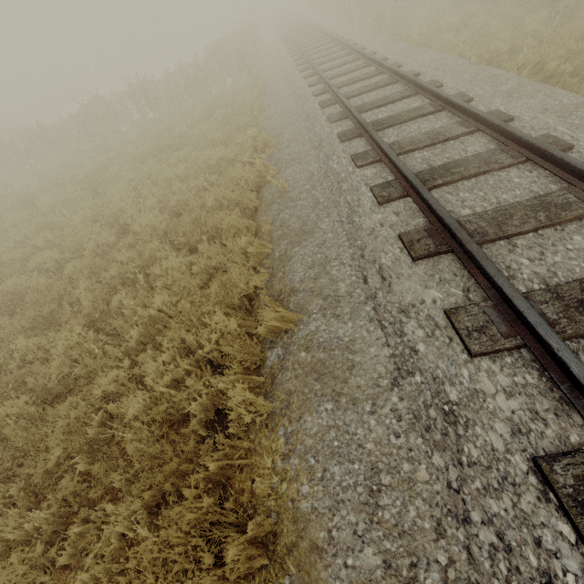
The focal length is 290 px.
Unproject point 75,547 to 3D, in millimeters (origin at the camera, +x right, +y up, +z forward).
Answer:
(-2066, -2440, 2783)

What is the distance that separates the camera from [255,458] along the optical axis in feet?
9.33

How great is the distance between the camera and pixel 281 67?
13273 mm

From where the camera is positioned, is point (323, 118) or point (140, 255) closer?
point (140, 255)

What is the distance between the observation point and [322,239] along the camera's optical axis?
4.16m

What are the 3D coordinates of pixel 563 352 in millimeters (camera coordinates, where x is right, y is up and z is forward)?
(1861, -416, 2002)

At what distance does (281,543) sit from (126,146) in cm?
1422

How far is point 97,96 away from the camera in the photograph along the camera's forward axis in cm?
1534

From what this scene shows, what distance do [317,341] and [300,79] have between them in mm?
10677

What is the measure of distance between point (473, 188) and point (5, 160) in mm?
21251

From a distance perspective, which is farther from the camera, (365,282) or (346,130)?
(346,130)

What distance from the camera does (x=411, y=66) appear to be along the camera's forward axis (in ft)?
25.8

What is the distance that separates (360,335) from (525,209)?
7.61ft

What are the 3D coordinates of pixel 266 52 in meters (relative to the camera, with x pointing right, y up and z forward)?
(-1.52, 14.52, 17.70)

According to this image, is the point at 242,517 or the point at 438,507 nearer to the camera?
the point at 438,507

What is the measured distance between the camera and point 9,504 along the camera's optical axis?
3309mm

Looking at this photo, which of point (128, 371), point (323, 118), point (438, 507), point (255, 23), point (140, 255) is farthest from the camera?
point (255, 23)

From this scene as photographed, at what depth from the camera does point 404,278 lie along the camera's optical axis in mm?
3107

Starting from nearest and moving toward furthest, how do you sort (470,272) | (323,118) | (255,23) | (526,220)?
(470,272) < (526,220) < (323,118) < (255,23)

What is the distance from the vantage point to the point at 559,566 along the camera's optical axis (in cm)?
155

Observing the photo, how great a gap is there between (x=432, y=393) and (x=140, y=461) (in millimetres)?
2882

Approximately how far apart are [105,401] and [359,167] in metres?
5.05
